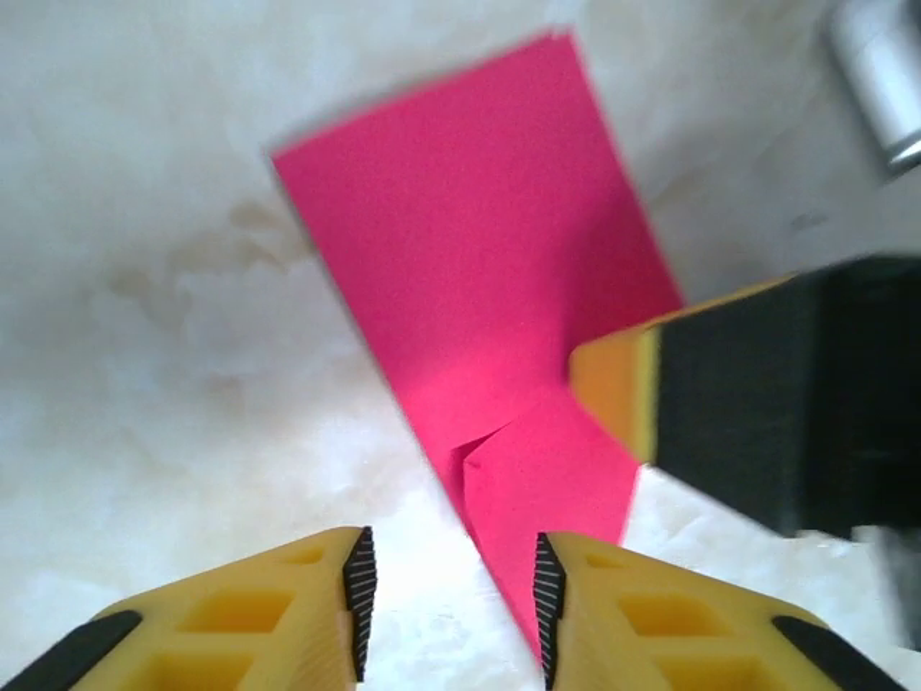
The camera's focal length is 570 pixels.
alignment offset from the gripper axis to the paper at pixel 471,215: Right by 0.2 inches; up by 1.4 inches
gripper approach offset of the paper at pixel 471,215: 3.9 inches
